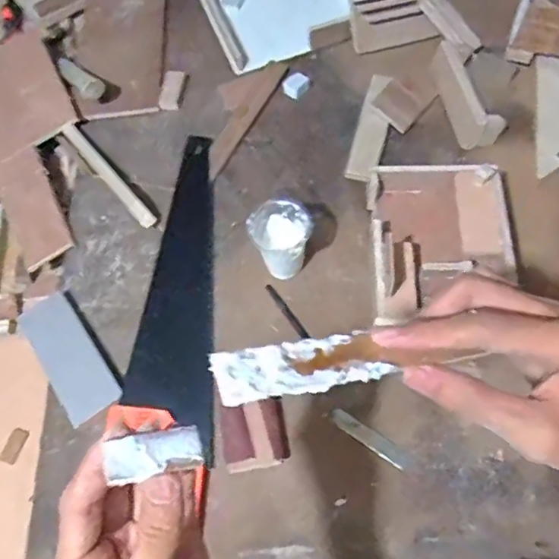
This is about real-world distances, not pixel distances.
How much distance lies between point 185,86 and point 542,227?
561 millimetres

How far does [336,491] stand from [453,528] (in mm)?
118

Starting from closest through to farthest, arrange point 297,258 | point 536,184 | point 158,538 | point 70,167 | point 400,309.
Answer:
point 158,538
point 400,309
point 297,258
point 536,184
point 70,167

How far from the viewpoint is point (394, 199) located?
0.639 m

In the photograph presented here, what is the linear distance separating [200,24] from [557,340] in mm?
845

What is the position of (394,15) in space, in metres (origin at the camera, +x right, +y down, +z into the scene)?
(0.173, -0.397, 0.802)

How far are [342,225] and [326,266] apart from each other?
60 mm

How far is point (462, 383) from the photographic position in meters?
0.257

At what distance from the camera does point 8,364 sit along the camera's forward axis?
2.342 ft

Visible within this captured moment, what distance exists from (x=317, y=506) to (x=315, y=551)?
4.0 centimetres

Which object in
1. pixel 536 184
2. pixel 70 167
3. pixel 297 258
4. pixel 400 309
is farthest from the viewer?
pixel 70 167

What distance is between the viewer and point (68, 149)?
2.668 ft

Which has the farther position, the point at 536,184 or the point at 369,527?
the point at 536,184

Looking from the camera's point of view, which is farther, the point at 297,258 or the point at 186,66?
the point at 186,66

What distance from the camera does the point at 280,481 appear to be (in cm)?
55.7

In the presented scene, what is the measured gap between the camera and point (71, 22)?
997 mm

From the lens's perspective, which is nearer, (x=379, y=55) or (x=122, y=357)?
(x=122, y=357)

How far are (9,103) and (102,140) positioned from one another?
0.554 feet

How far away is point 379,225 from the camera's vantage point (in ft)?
1.930

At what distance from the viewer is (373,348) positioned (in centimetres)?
26.0

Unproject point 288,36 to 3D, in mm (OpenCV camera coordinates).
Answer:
(16, -398, 873)

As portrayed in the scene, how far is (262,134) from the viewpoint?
32.19 inches

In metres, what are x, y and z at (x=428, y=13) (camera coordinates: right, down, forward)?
(0.218, -0.389, 0.778)
